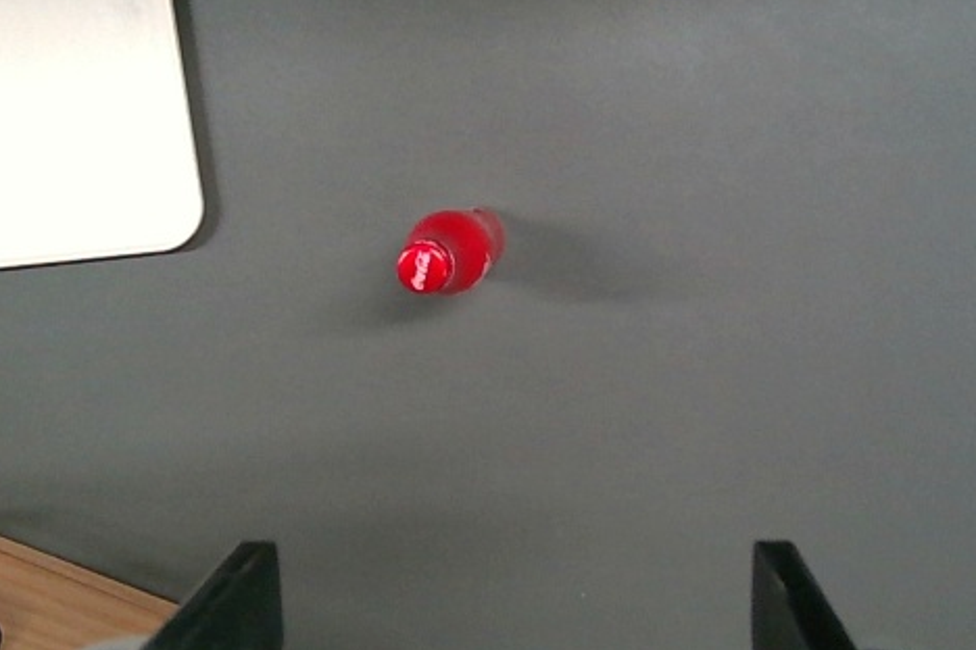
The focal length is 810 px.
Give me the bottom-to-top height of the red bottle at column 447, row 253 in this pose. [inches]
5.8 inches.
